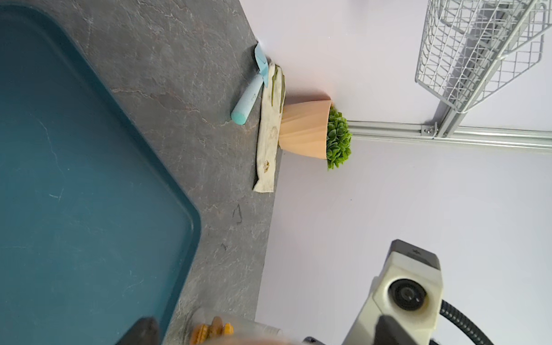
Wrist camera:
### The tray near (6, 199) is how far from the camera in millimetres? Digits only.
177

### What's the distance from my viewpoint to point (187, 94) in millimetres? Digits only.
359

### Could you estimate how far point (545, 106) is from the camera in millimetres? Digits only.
621

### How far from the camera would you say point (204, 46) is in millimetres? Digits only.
381

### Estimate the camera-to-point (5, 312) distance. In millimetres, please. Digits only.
185

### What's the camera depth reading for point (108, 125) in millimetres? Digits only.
245

